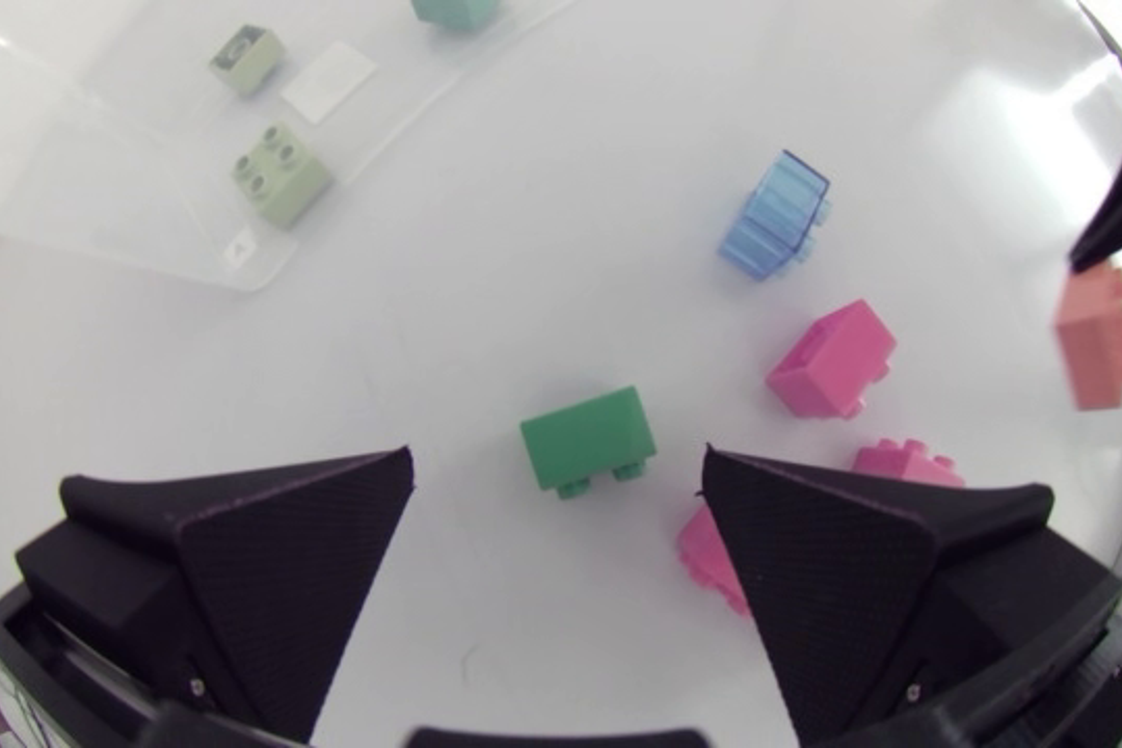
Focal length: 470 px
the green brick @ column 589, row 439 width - 19mm
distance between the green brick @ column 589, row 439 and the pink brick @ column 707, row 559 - 47mm
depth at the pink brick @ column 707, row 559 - 111mm
